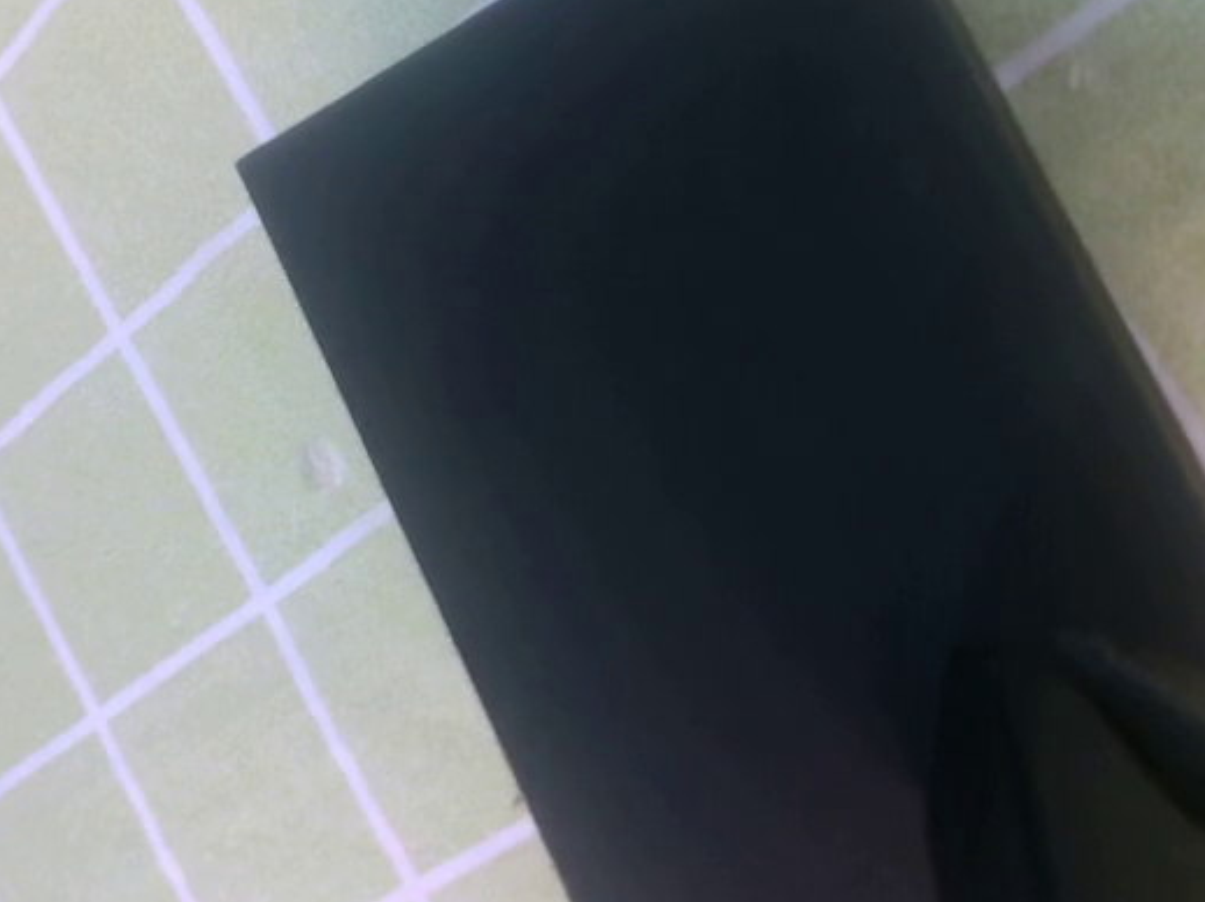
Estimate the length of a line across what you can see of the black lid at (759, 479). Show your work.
True size ≈ 7.1 cm
Opposite edges: (453, 632), (1109, 305)
Size in pixels = √((1109 - 453)² + (632 - 305)²) = 733 px
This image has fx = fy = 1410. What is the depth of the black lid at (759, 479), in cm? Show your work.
Depth = focal length × true size / size in pixels = 1410 × 7.1 / 733 = 13.7 cm
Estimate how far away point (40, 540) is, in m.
0.229
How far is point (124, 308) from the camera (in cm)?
21.7
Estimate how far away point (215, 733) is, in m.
0.216
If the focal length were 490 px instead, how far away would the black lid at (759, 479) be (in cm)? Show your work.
Depth = focal length × true size / size in pixels = 490 × 7.1 / 733 = 4.7 cm
